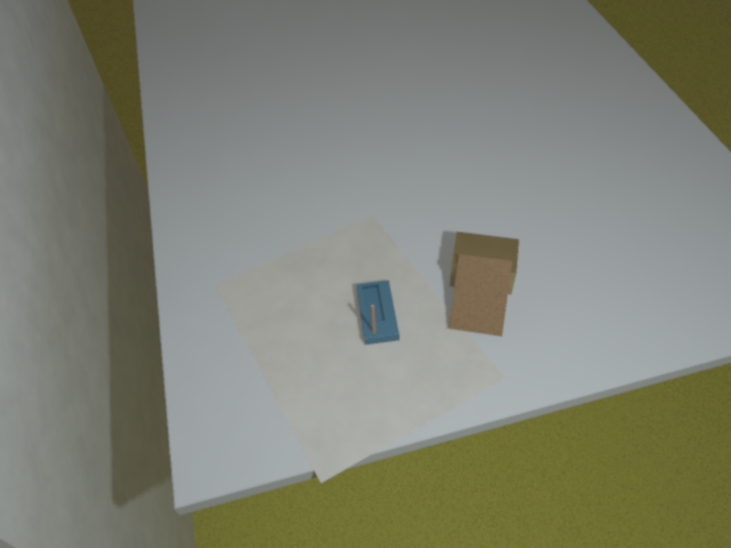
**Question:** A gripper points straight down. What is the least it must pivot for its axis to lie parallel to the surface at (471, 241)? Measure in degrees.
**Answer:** Approximately 90°

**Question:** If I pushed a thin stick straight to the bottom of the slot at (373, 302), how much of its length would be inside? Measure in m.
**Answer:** Approximately 0.008m

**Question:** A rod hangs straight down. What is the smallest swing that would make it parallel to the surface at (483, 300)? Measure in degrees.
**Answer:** Approximately 55°

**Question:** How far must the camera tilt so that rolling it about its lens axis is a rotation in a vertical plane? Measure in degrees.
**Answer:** Approximately 52°

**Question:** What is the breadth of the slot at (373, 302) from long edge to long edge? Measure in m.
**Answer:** Approximately 0.026m

